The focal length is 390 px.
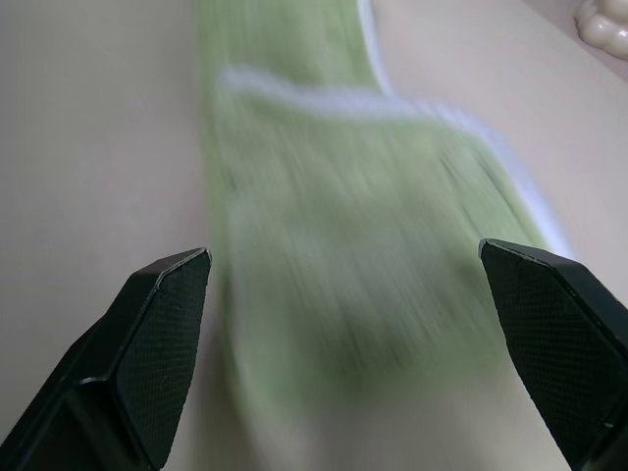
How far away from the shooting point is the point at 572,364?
0.07 m

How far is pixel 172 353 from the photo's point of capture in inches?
2.95

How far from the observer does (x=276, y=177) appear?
0.12 meters

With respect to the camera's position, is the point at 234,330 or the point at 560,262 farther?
the point at 234,330

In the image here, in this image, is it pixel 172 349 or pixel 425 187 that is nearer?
pixel 172 349

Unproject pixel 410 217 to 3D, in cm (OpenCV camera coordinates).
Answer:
(3.1, -0.5, 11.9)

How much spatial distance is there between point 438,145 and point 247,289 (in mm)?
92

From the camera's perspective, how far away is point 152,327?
6.7 cm

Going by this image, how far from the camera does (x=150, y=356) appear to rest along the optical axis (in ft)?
0.22

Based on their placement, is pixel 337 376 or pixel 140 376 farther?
pixel 337 376

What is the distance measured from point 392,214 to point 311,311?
1.60 inches

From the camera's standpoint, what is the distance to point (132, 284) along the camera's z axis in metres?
0.07

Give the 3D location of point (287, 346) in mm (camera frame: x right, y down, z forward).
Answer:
(-5, 29, 100)

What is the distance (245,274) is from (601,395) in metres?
0.08

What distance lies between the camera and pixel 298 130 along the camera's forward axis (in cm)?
13.7

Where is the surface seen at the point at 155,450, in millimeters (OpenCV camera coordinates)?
(-27, 38, 67)

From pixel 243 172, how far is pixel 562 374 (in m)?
0.10

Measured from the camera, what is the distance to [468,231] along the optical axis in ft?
0.39

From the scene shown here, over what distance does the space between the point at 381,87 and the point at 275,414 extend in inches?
5.64

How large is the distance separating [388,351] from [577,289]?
0.04 metres

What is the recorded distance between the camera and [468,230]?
12.0 centimetres
